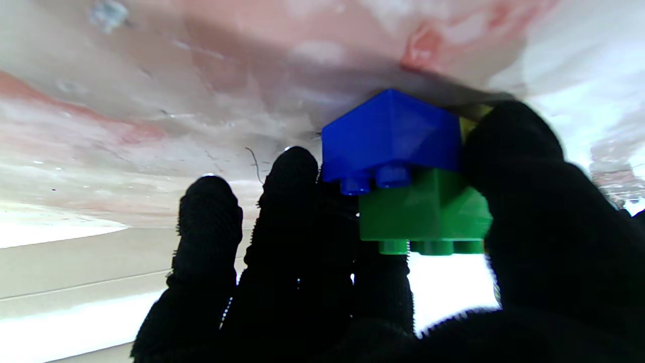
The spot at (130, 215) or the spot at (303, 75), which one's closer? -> The spot at (303, 75)
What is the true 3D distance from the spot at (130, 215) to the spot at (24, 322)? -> 19.8 cm
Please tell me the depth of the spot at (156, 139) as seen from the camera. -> 10.3 cm
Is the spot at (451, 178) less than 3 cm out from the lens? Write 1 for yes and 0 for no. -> 0
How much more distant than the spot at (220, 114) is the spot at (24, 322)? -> 22.0 cm
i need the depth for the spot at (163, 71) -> 6.6 cm
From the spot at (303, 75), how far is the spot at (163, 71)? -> 3.4 cm
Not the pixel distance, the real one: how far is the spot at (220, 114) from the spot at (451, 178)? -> 7.1 cm
